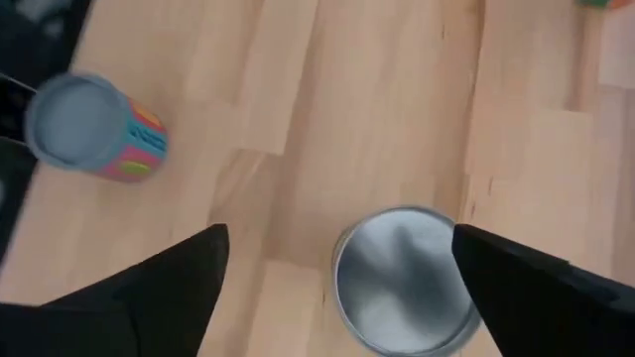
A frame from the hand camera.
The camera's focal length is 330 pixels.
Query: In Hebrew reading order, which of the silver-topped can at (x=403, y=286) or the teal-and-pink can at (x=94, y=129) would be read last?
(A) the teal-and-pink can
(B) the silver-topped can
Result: A
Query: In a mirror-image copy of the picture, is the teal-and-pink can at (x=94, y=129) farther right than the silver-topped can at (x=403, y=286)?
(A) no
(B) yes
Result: B
